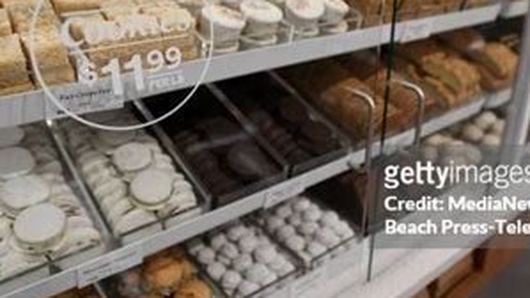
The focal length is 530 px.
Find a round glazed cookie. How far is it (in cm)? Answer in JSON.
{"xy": [39, 226], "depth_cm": 64.1}
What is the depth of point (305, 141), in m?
0.932
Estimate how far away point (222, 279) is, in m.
0.837
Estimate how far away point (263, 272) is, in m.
0.851
